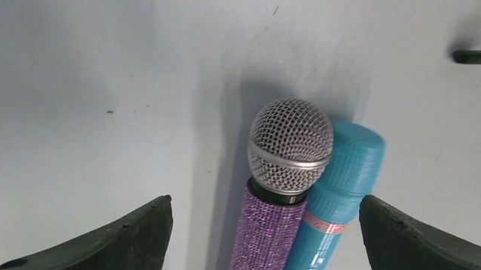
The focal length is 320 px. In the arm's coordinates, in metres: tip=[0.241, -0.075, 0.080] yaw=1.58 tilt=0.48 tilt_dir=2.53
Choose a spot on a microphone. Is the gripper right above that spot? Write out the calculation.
Microphone: pixel (289, 151)
Spot straight below the gripper: (234, 141)
Error right in the picture ~ 0.021 m
Error up in the picture ~ 0.012 m (measured parallel to the ground, though from here the point appears below the landing spot)
Picture right, in the arm's axes = (cos(yaw), sin(yaw)) = (cos(1.58), sin(1.58)) = (-0.009, 1.000)
Picture up, in the arm's axes = (-sin(yaw), cos(yaw)) = (-1.000, -0.009)
Move = error right * picture right + error up * picture up = 0.021 * (-0.009, 1.000) + 0.012 * (-1.000, -0.009) = (-0.012, 0.021) m
Goal = tip + move = (0.241, -0.075) + (-0.012, 0.021) = (0.229, -0.054) m
Length of the move = sqrt((-0.012)**2 + 0.021**2) = 0.024 m
Lined up (within 0.02 m)? 0.024 >= 0.02, so no
